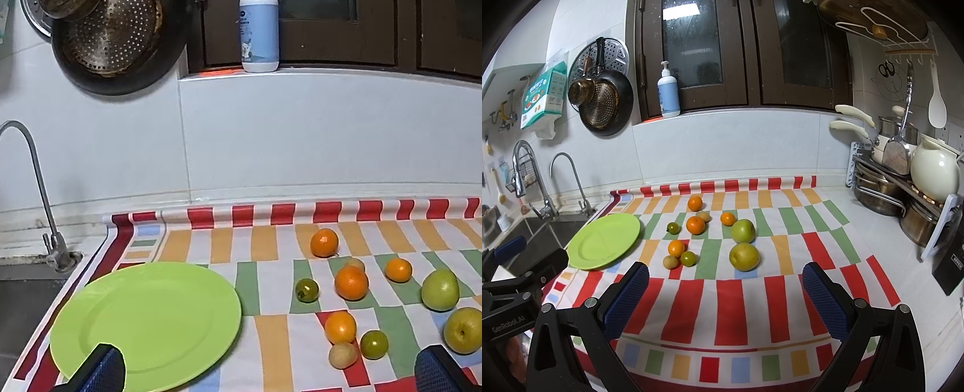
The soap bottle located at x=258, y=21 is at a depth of 19.5 inches.
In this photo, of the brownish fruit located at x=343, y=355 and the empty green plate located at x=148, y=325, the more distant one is the empty green plate.
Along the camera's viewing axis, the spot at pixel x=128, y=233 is 23.5 inches out.
